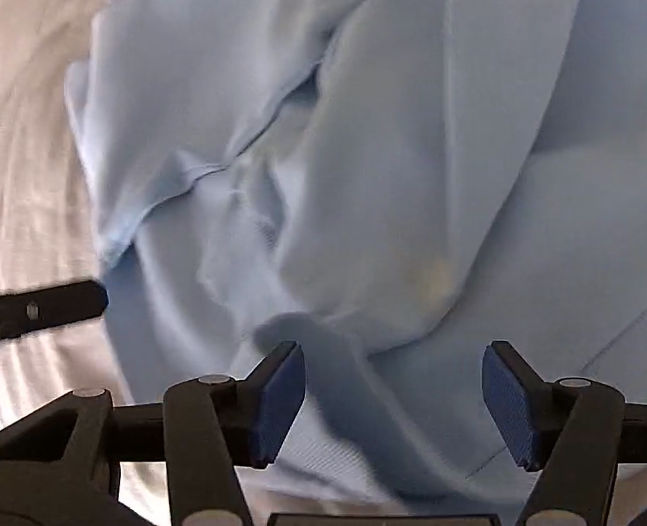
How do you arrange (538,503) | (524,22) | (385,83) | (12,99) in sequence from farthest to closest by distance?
(12,99) → (385,83) → (524,22) → (538,503)

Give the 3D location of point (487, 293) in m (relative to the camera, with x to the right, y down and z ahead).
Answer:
(0.056, 0.011, 0.192)

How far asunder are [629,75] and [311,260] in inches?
5.55

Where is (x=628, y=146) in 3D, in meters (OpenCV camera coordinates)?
(0.103, -0.039, 0.174)

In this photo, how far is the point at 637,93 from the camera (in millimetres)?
175

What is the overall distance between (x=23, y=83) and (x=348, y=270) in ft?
1.324

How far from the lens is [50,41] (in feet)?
1.437

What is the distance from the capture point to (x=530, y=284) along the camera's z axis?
0.185 m

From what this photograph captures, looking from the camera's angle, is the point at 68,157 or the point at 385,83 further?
the point at 68,157

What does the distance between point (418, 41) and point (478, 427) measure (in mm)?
157

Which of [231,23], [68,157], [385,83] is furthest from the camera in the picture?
[68,157]

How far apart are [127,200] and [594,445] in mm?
289

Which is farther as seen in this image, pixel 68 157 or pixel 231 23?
pixel 68 157

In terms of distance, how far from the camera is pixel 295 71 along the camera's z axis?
0.260 metres

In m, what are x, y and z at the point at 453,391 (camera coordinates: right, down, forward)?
(0.044, 0.045, 0.194)

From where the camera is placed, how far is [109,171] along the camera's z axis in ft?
1.045

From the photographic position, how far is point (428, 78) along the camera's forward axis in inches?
8.89

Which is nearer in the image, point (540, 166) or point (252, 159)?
point (540, 166)

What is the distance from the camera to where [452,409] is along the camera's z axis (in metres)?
0.194

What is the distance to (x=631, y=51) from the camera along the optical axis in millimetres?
177

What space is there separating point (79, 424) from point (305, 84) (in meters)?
0.209

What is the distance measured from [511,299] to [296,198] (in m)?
0.098

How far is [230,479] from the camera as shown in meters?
0.070
